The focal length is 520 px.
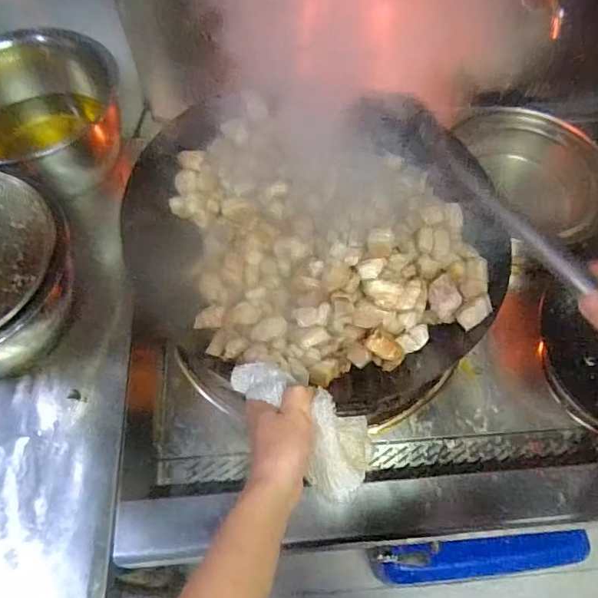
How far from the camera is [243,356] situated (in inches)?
23.06

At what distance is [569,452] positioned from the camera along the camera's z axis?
704mm

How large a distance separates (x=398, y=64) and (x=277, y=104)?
240 mm

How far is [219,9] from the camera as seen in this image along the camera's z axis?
934 millimetres

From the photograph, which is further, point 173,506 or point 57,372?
point 57,372

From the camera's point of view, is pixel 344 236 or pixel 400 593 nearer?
pixel 344 236

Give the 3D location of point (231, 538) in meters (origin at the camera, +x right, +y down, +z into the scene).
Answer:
(-0.054, 0.191, 0.405)

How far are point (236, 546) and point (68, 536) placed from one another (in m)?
0.319

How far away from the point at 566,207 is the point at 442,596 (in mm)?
1013

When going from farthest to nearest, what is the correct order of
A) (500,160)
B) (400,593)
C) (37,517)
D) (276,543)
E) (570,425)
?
1. (400,593)
2. (500,160)
3. (570,425)
4. (37,517)
5. (276,543)

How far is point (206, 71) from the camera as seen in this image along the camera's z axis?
3.238 ft

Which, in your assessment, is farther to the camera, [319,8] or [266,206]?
[319,8]

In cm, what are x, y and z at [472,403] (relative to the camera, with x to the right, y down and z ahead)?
(24.9, 15.1, 73.3)

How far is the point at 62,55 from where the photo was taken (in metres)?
0.815

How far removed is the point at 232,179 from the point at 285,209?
8.5 cm

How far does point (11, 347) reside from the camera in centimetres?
65.0

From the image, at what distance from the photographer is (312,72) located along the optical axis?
1.012 m

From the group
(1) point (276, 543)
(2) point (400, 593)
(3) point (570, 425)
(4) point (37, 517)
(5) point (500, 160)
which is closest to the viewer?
(1) point (276, 543)

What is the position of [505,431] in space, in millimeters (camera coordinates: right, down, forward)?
(290, 186, 712)

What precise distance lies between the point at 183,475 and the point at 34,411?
0.715 feet

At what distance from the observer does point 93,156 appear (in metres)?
0.821

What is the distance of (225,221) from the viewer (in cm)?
71.4

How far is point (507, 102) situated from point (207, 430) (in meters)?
0.762
